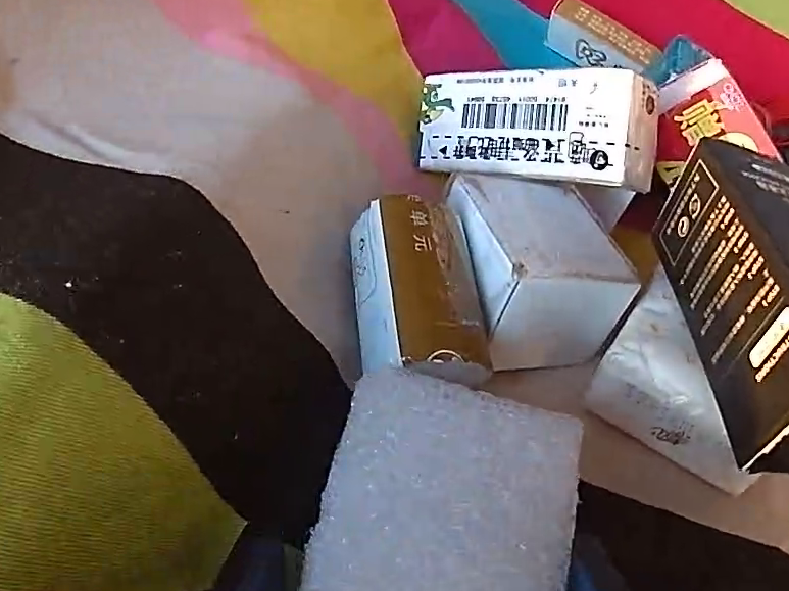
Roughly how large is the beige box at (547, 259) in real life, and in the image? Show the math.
Real size ≈ 5.3 cm
Edges: (526, 180), (576, 363)
Apparent size = sqrt((576 - 526)^2 + (363 - 180)^2) = 190 px
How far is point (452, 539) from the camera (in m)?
0.103
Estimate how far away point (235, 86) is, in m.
0.147
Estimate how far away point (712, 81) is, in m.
0.158
